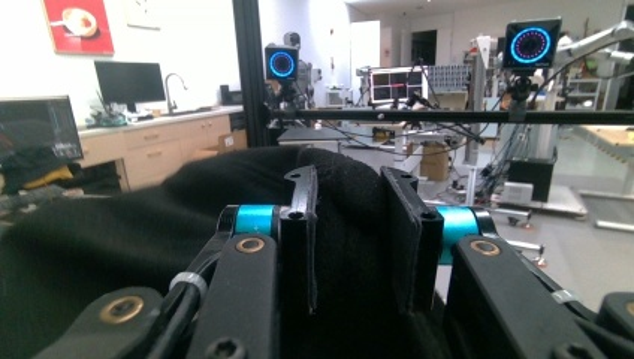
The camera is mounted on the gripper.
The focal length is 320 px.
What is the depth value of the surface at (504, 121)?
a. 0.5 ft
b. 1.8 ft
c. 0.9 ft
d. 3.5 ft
d
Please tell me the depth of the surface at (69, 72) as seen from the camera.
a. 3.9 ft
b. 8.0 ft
b
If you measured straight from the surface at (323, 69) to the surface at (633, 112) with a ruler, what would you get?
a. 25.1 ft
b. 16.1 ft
b
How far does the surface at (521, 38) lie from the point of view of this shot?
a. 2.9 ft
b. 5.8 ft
a
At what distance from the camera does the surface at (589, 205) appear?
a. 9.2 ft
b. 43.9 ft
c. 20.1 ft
a
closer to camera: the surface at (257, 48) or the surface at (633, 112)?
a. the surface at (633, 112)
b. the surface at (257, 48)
a
